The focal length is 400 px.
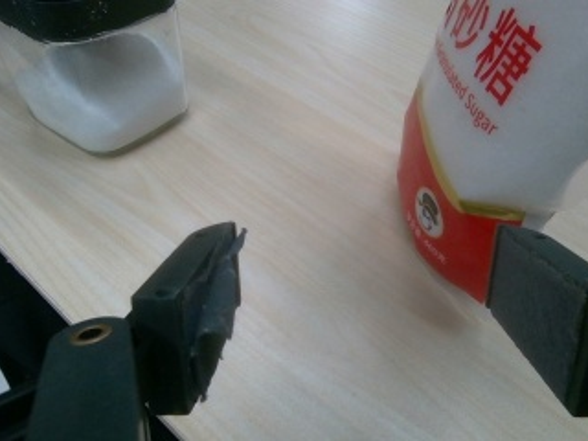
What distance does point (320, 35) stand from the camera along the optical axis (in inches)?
13.84

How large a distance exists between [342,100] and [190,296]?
245mm

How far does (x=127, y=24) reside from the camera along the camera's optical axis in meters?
0.19

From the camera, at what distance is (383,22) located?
15.03 inches

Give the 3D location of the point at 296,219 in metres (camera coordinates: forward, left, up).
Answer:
(0.212, -0.002, 0.000)

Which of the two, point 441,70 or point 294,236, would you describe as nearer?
point 441,70

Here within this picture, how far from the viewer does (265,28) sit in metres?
0.35

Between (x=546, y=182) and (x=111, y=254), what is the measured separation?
0.589 feet

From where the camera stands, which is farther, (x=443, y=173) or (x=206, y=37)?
(x=206, y=37)

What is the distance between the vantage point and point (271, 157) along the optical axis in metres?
0.24

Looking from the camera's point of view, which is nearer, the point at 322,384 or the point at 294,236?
the point at 322,384

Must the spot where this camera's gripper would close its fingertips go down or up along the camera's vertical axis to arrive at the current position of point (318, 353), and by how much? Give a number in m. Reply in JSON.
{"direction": "down", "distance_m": 0.049}

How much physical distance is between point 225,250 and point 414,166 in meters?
0.11

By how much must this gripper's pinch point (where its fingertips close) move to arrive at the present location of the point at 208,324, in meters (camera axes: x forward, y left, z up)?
(-0.035, 0.034, -0.013)

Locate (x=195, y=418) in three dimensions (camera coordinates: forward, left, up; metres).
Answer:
(0.147, 0.035, -0.071)

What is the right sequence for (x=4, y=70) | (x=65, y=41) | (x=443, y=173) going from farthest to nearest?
(x=4, y=70) > (x=65, y=41) > (x=443, y=173)

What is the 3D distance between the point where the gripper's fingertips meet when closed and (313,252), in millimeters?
88

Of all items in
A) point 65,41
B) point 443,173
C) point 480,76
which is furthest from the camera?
point 65,41

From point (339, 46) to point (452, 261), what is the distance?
24.4 centimetres

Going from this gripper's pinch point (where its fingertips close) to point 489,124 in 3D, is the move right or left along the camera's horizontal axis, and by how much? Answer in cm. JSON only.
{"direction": "right", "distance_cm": 4.4}

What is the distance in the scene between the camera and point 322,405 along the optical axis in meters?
0.15

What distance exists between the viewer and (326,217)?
21.4 centimetres

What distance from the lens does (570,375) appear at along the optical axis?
64 millimetres

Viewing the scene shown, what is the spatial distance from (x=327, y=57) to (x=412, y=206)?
0.640 feet

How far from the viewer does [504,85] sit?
0.11m

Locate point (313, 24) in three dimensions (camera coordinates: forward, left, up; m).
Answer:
(0.365, -0.018, 0.179)

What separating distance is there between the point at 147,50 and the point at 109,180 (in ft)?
0.23
